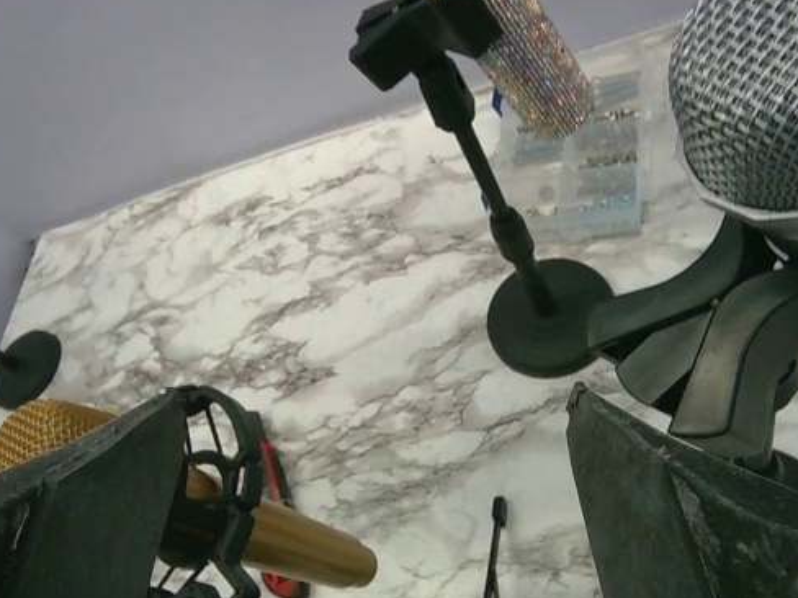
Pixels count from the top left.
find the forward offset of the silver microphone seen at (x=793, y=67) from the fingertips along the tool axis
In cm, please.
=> Approximately 2.0 cm.
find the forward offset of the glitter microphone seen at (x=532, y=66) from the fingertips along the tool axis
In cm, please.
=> Approximately 20.8 cm.
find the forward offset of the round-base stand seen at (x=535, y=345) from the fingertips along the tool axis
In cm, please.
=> Approximately 24.6 cm.
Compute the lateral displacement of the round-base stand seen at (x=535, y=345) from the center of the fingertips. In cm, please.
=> 12.0 cm right.
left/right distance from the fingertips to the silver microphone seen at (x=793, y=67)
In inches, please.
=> 2.9 in right.
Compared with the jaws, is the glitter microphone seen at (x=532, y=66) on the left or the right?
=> Right.
